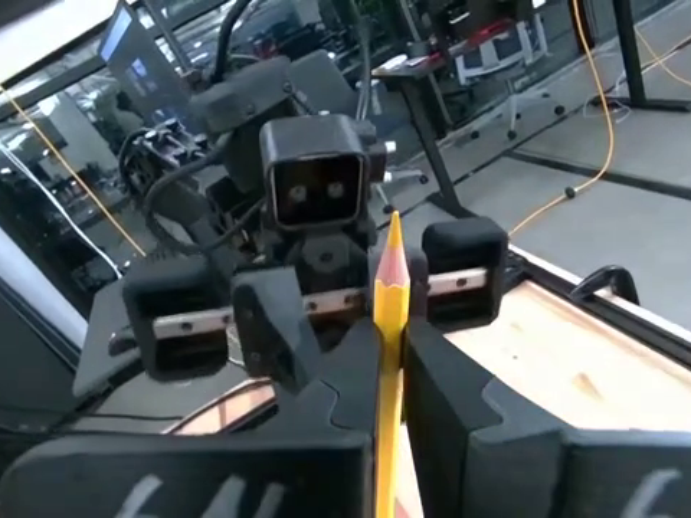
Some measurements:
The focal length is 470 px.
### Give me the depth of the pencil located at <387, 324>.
9.8 cm

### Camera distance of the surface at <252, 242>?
32.5 cm

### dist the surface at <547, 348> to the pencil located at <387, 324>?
57.8 cm

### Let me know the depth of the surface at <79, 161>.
343.4 cm

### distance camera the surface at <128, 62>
112.8 cm

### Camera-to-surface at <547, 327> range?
63.6 cm

